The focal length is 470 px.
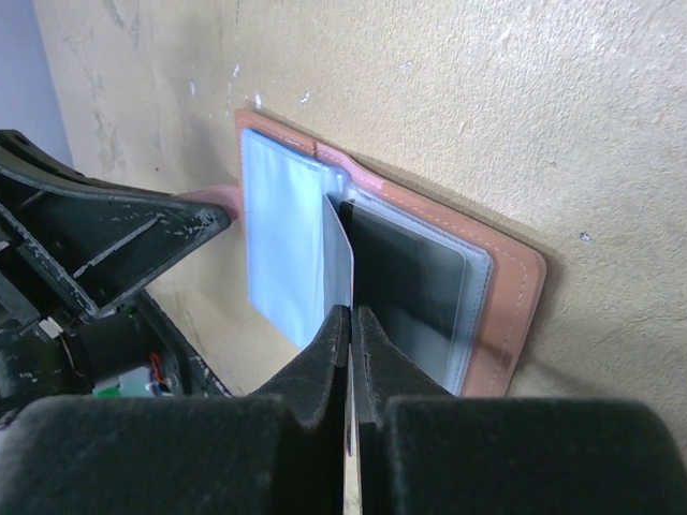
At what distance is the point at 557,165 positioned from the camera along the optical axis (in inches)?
4.37

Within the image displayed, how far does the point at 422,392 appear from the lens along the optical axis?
79 mm

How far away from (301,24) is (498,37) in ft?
0.278

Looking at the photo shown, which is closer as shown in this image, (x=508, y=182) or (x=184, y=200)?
(x=508, y=182)

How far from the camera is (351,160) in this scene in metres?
0.169

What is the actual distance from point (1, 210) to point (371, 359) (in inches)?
7.91

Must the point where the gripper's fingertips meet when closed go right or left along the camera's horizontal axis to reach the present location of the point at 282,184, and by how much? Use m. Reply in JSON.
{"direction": "left", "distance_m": 0.028}

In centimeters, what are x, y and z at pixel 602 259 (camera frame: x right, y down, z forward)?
(6.2, 0.0, 10.9)

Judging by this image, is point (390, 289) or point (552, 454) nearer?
point (552, 454)

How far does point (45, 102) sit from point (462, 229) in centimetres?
65.0

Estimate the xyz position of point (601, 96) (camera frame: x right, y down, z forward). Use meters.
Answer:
(0.056, -0.035, 0.099)

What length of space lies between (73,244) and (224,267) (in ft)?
0.298

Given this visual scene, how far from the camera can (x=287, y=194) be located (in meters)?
0.201

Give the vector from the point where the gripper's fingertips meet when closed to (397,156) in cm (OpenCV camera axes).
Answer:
(1.5, -5.1, 0.3)

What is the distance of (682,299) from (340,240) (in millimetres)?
105

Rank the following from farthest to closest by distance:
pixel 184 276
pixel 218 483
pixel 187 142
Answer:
pixel 184 276, pixel 187 142, pixel 218 483

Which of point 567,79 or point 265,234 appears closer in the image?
point 567,79

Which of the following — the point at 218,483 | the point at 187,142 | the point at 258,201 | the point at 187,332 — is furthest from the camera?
the point at 187,332

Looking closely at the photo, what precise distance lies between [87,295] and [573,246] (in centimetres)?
21.6

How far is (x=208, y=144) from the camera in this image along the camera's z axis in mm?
264

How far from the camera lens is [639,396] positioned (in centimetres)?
11.0

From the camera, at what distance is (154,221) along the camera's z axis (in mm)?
239

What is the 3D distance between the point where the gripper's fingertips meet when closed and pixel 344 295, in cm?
2.3

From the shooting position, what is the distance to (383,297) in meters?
0.169

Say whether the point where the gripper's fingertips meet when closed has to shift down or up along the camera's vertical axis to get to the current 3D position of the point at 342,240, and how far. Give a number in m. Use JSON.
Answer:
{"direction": "up", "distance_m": 0.024}

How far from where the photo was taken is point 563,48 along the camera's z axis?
10.3 centimetres

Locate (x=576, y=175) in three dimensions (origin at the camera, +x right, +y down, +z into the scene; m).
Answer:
(0.055, -0.019, 0.108)
